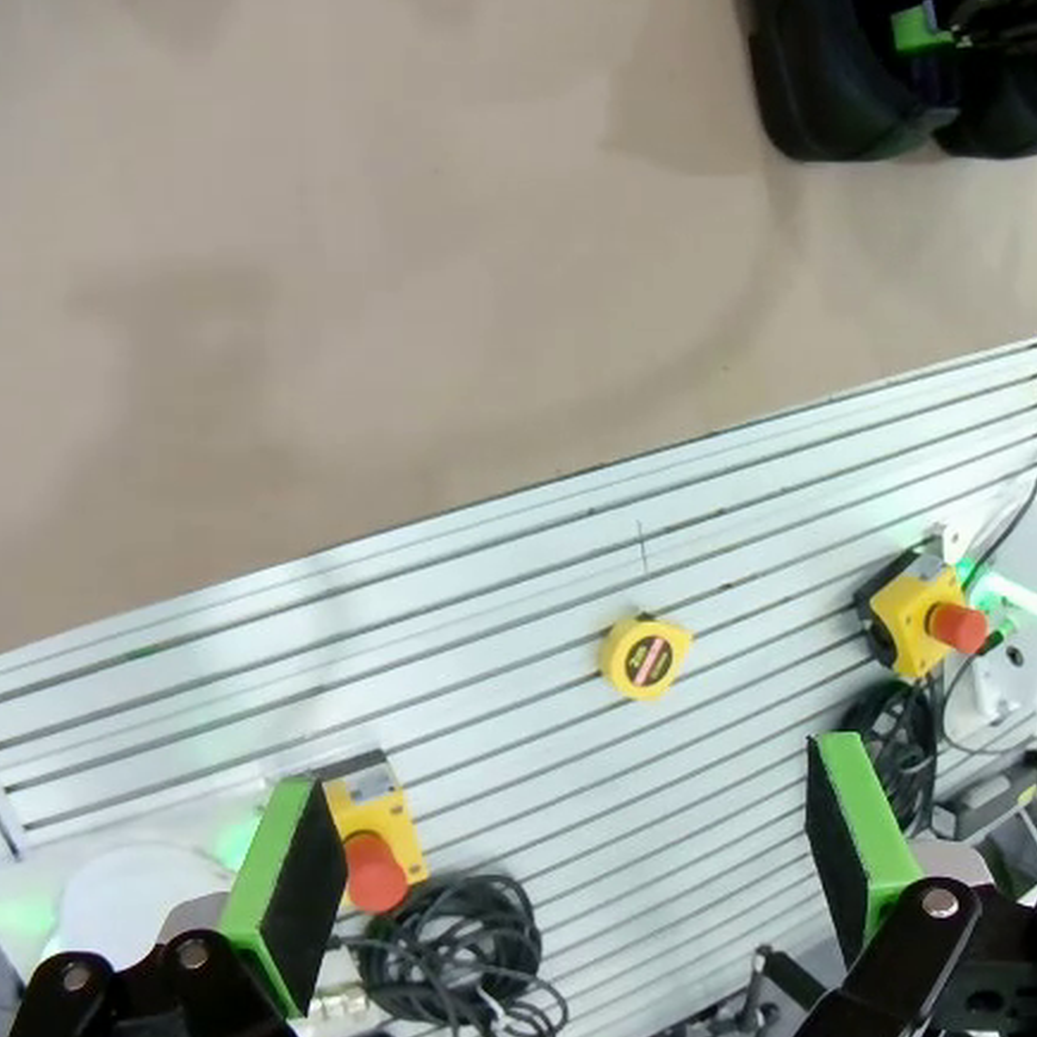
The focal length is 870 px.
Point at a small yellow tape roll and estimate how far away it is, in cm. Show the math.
Position in the image: (642, 651)
Edges: (625, 696), (656, 621)
Size in the image = sqrt((656 - 625)^2 + (696 - 621)^2) = 81 px
Physical size: about 5.8 cm
Depth = focal length * physical size / size in the image = 870 * 5.8 / 81 = 62.3 cm
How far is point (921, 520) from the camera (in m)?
0.73
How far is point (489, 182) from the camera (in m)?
0.37
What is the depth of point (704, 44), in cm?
39.6
